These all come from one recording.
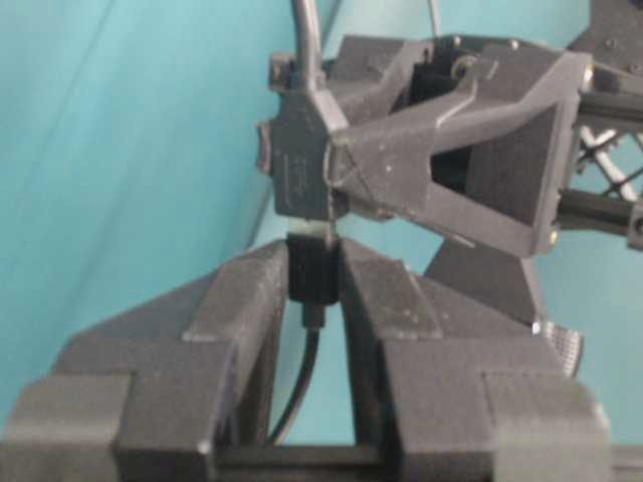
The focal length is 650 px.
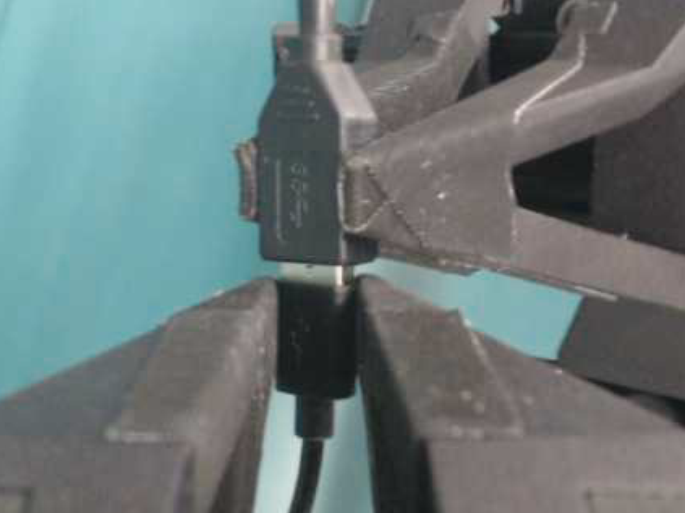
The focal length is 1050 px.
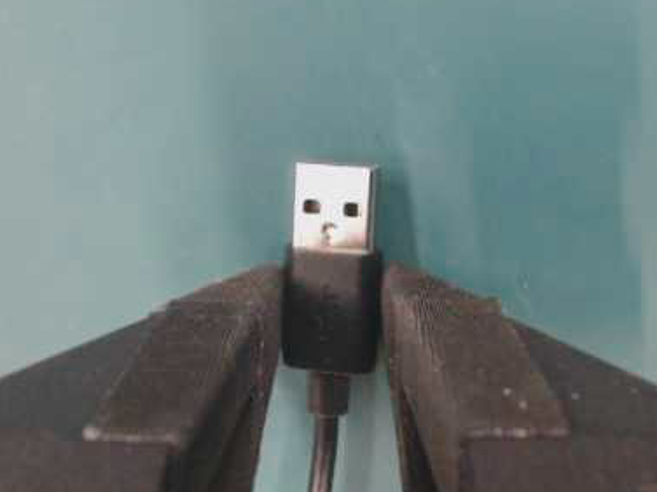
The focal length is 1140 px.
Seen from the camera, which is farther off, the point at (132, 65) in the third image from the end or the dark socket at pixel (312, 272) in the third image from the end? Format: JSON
{"value": "point at (132, 65) in the third image from the end"}

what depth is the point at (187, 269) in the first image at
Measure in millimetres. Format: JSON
{"value_mm": 351}

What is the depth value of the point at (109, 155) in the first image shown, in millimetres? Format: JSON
{"value_mm": 274}

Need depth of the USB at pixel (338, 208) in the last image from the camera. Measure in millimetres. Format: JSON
{"value_mm": 165}

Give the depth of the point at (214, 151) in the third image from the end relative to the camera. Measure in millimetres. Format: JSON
{"value_mm": 326}

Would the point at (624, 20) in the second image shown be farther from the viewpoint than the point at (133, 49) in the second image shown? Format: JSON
{"value": false}

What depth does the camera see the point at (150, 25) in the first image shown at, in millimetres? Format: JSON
{"value_mm": 255}

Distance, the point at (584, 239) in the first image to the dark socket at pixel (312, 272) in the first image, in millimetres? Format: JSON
{"value_mm": 785}

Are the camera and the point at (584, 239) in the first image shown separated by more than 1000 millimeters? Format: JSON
{"value": false}

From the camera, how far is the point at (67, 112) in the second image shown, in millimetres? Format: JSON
{"value_mm": 278}

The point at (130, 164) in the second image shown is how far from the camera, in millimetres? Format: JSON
{"value_mm": 305}

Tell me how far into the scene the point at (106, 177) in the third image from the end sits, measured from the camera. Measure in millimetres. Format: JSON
{"value_mm": 278}

